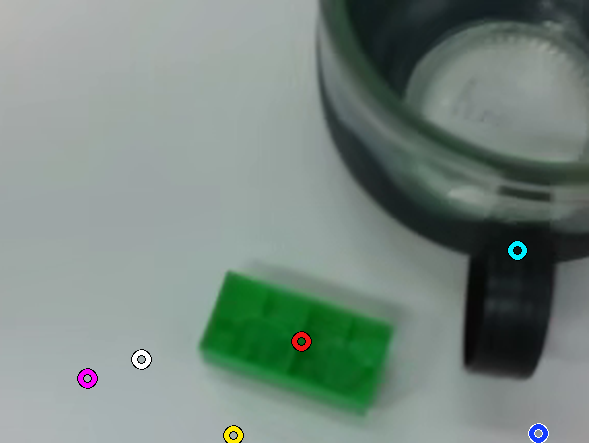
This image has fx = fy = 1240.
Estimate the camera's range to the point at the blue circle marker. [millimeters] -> 226 mm
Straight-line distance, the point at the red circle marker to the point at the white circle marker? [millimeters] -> 32 mm
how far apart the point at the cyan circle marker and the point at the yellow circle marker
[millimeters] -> 62 mm
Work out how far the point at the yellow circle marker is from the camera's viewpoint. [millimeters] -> 227 mm
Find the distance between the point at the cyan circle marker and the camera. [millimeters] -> 209 mm
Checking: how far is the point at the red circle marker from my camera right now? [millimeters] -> 224 mm
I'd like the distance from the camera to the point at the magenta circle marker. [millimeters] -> 231 mm
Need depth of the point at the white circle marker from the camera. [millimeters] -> 233 mm
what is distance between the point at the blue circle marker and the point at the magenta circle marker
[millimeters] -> 83 mm
